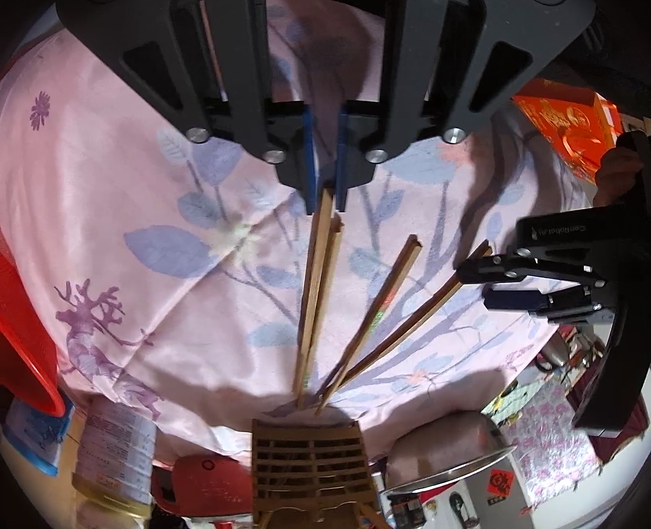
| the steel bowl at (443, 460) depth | 0.260 meters. |
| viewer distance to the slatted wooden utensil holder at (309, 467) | 0.220 meters. |
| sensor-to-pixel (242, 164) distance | 0.111 meters. |
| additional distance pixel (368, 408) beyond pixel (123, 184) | 0.168 meters. |
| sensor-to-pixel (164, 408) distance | 0.233 meters. |
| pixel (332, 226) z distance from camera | 0.138 meters. |
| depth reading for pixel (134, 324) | 0.156 meters. |
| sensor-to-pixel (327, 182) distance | 0.122 meters. |
